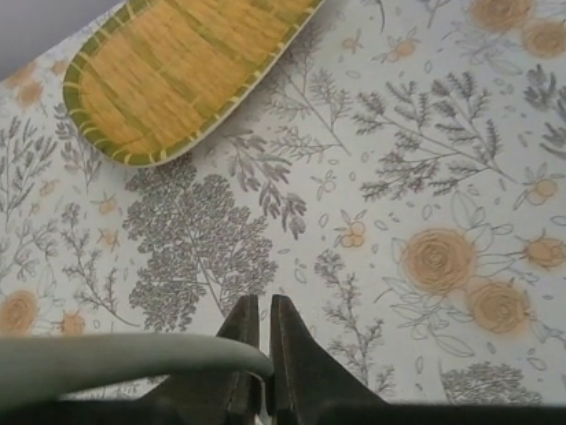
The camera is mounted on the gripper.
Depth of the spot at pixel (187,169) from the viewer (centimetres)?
39.7 centimeters
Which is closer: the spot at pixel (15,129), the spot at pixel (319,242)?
the spot at pixel (319,242)
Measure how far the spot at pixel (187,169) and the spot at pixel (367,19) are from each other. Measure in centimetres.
17.1 centimeters
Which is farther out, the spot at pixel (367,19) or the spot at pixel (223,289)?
the spot at pixel (367,19)
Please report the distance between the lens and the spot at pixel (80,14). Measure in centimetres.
55.0 centimeters
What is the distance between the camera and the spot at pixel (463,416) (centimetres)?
3.3 centimeters
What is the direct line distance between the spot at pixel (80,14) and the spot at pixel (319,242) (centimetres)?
38.2 centimeters
